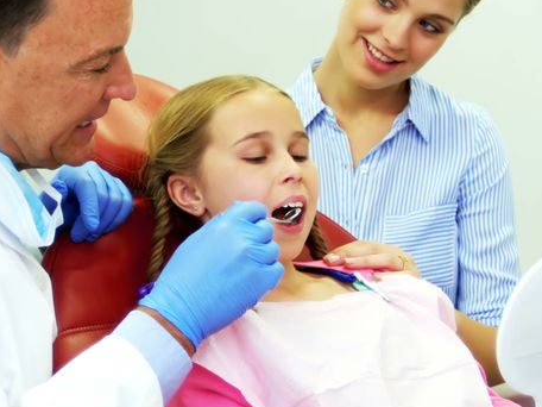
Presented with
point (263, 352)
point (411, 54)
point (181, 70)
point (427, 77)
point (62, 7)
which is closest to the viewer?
point (62, 7)

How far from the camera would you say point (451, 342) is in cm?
164

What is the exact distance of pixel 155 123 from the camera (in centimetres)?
165

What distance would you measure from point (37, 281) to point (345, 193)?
789 mm

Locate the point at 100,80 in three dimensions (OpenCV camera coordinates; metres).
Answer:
(-0.19, -0.13, 1.31)

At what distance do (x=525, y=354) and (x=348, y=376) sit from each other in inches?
10.6

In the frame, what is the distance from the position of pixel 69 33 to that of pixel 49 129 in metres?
0.11

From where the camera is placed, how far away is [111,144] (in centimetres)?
165

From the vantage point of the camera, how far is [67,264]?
1.45 m

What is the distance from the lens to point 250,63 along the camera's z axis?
3.17 metres

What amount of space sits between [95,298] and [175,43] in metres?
2.01

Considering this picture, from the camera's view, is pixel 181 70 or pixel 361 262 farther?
pixel 181 70

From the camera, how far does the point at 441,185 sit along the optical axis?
200cm

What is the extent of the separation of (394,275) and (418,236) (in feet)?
0.93

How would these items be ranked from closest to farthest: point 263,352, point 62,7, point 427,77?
point 62,7 < point 263,352 < point 427,77

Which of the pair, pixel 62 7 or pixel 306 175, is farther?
pixel 306 175

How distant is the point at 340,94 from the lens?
208 cm

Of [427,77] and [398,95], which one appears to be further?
[427,77]

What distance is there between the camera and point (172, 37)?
3374 mm

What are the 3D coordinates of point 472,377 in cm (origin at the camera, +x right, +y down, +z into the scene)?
(27, 23, 159)

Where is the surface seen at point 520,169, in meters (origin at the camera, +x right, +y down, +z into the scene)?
(0.55, -0.07, 2.62)

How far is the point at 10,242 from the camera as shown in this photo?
4.27 feet

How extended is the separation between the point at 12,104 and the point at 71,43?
9 cm
